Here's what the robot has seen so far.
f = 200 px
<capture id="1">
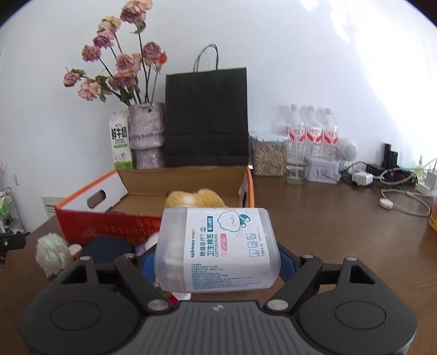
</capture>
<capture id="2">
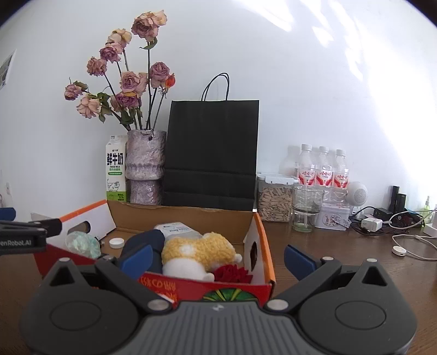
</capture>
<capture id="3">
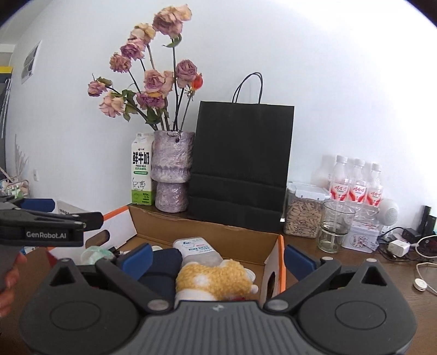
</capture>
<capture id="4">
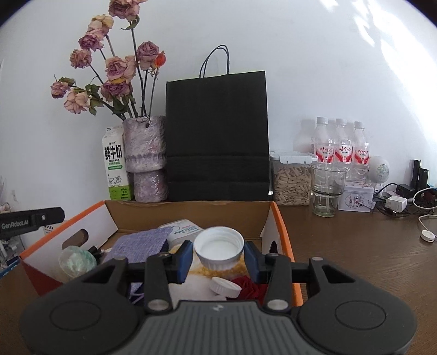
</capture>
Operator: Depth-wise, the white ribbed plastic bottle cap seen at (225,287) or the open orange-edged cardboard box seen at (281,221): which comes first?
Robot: the white ribbed plastic bottle cap
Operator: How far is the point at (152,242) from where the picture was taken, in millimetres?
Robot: 245 mm
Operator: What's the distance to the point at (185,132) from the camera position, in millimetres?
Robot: 479 mm
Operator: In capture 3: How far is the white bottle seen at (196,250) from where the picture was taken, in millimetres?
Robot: 332 mm
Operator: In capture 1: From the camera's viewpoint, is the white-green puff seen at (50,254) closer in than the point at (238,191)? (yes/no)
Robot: yes
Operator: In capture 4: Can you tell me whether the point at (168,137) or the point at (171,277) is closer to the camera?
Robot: the point at (171,277)
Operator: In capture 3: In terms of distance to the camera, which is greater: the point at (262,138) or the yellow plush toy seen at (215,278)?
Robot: the point at (262,138)
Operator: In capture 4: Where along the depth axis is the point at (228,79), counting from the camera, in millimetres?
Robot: 426 mm
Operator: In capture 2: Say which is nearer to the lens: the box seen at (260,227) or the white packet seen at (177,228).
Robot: the box
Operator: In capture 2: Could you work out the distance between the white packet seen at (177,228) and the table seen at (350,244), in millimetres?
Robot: 393 mm
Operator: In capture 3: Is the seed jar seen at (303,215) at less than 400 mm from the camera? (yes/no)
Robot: no
